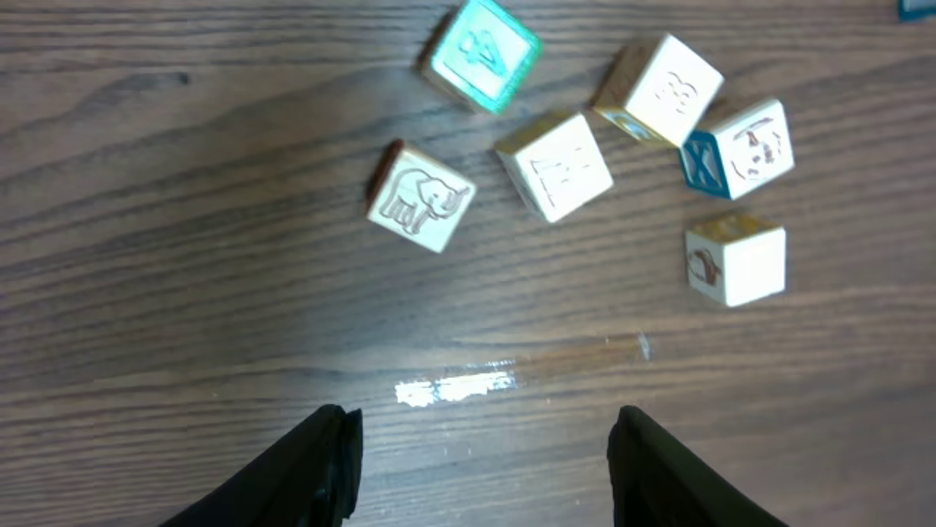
- After flipping this image so left swaps with right, is the brown fruit-like drawing at (704, 268) on the right or left?
= left
- In standard image coordinates, where y grows downward, which of the brown fruit-like drawing at (704, 268) or the elephant cube at (664, 82) has the smaller y value?
= the elephant cube
- Scanning the image like a line of English text, which would you come to first, the elephant cube at (664, 82) or the elephant drawing at (424, 199)?
= the elephant drawing
- If a robot sorting these two by position mixed up its rule and ordered them left-to-right instead of right-to-left, which comes first, the elephant cube at (664, 82) or the elephant drawing at (424, 199)?
= the elephant drawing
